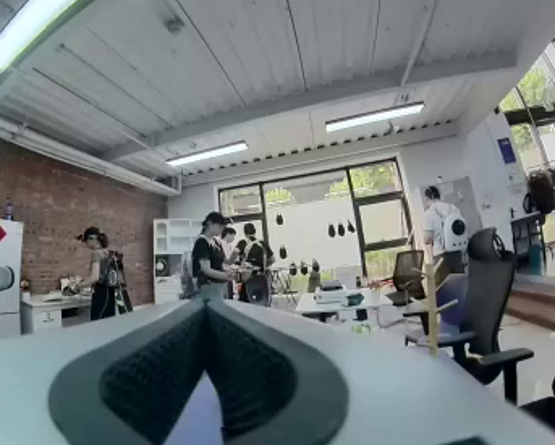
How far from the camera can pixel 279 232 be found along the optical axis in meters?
4.913

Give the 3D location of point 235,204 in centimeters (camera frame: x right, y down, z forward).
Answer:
(-86.4, -36.3, 507.0)

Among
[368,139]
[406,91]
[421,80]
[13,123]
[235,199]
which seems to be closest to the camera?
[13,123]

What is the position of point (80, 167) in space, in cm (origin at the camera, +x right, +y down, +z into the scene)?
(-291.5, -76.0, 282.3)

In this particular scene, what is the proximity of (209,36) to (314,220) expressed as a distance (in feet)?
12.267

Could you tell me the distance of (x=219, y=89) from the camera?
2326 millimetres

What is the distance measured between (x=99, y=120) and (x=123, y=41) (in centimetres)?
142.0

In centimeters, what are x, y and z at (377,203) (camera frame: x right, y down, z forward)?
(187.5, -32.5, 463.8)

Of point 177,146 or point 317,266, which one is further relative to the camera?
point 317,266

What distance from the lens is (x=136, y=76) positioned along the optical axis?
1827 millimetres

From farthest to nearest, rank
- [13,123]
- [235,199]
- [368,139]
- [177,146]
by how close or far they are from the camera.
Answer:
[235,199] → [368,139] → [177,146] → [13,123]

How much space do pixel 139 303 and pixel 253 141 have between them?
3548mm

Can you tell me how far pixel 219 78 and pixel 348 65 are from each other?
1.360 meters

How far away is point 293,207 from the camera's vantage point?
192.40 inches

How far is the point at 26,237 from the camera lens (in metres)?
1.992

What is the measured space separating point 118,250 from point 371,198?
4611 millimetres

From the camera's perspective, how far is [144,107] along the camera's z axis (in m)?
2.338

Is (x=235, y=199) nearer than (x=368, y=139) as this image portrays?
No

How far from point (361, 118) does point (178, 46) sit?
2135 mm

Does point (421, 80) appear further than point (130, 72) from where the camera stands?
Yes

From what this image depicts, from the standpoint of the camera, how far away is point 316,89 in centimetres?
259.4

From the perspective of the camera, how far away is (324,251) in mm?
4760

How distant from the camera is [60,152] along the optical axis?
2232 mm
